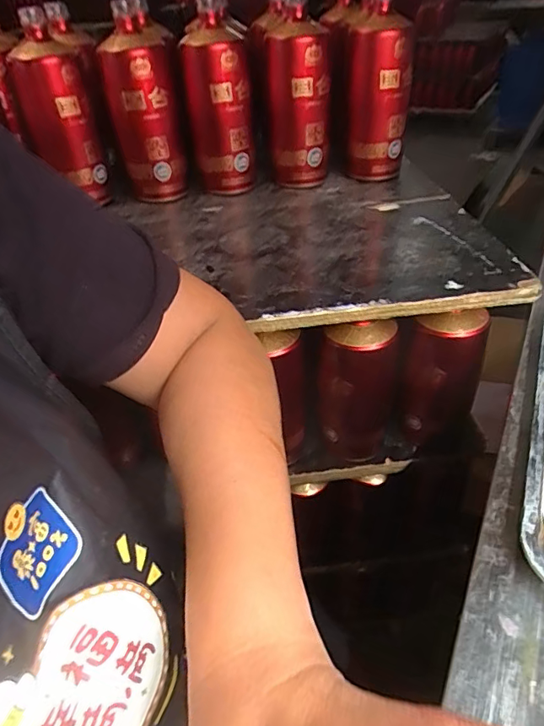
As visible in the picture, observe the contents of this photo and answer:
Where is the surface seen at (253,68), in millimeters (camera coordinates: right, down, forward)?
(-23, -373, 650)

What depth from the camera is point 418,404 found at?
53.4cm

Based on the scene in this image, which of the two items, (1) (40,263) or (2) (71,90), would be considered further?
(2) (71,90)

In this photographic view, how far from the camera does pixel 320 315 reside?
1.394 ft

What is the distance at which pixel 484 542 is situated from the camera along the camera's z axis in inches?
12.96

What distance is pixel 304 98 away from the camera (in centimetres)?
63.4

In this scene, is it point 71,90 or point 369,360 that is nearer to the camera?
point 369,360

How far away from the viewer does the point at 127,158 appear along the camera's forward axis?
0.657 m

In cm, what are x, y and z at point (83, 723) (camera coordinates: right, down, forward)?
(-7.7, 14.8, 19.8)

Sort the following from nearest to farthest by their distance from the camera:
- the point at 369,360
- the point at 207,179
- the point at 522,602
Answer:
the point at 522,602 < the point at 369,360 < the point at 207,179

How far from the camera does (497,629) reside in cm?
28.2

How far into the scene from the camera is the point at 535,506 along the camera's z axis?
33.0 centimetres

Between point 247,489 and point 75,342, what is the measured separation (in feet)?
0.374

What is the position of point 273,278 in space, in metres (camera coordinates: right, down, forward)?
(0.002, -0.083, 0.493)

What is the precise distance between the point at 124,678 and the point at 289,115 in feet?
2.077

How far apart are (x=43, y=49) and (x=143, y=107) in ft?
0.422

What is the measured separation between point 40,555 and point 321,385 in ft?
1.232

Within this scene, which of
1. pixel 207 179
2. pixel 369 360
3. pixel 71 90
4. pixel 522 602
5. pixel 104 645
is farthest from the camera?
pixel 207 179

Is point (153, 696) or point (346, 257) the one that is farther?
point (346, 257)

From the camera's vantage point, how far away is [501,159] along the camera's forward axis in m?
2.364

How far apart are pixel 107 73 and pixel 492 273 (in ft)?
1.644

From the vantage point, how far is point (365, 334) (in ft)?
1.587

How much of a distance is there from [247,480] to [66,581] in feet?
0.291
